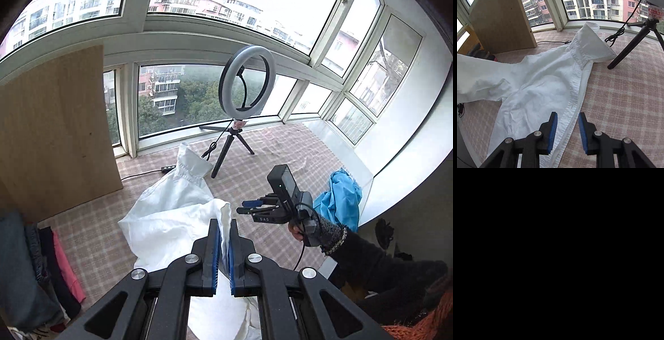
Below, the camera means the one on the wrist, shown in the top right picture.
At what distance from the camera does the pink checked worktop at (639, 102) appear?
Roughly 151 mm
distance camera the surface at (540, 104)
Roughly 219 mm
What's the distance between the surface at (562, 81) and the pink checked worktop at (639, 102)?
Roughly 180 mm
